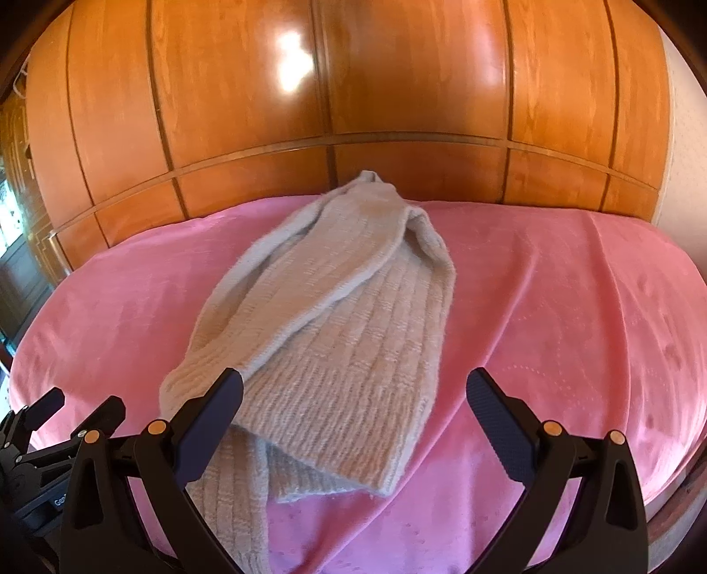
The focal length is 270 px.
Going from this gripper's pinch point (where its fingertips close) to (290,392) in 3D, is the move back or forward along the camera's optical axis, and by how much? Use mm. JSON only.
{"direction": "forward", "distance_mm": 47}

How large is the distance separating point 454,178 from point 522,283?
30.9 centimetres

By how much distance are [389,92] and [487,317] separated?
422 mm

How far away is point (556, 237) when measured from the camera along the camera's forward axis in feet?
1.25

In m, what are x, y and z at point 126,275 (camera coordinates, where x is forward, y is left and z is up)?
(0.415, 0.465, 0.039)

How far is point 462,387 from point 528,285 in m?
0.18

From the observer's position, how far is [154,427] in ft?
0.20

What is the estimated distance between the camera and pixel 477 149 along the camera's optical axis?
1.508 ft

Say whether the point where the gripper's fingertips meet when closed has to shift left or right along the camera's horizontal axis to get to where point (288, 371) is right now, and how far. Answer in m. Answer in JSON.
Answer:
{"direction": "left", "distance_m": 0.047}

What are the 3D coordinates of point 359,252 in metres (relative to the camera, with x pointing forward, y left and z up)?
(0.319, -0.008, 0.050)

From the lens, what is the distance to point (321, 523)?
14.1 centimetres

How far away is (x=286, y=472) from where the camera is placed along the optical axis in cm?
16.1

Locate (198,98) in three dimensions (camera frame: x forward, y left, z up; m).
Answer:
(0.379, 0.315, 0.401)

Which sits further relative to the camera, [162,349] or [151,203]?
[151,203]

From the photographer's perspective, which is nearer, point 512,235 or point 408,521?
point 408,521

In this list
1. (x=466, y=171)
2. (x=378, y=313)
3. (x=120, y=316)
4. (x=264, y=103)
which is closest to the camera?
(x=378, y=313)

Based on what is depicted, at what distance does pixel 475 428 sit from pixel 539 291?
0.687 ft

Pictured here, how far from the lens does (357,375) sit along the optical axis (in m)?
0.19

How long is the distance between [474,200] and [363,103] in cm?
31.9

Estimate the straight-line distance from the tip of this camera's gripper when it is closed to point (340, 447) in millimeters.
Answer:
59

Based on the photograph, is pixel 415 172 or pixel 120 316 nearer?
pixel 120 316

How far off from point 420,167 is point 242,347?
47.7 cm

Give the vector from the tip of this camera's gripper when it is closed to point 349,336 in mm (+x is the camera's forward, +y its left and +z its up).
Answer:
(85, 3, 3)

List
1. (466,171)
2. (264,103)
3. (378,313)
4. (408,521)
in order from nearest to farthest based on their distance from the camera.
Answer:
(408,521), (378,313), (264,103), (466,171)

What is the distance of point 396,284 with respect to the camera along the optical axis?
291mm

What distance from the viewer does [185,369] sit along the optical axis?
191 millimetres

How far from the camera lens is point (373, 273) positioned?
0.29 metres
